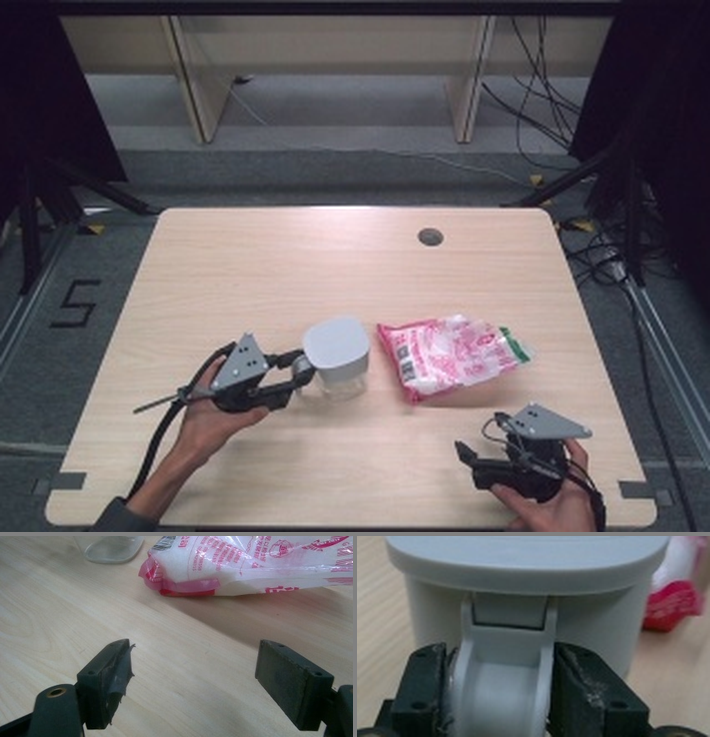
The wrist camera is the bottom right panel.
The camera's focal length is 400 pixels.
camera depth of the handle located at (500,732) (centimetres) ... 9.0
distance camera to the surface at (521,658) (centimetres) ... 9.4
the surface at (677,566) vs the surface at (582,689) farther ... surface at (677,566)
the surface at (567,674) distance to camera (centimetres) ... 9.0
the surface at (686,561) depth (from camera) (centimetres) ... 24.7
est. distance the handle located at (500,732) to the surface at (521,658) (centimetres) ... 1.8
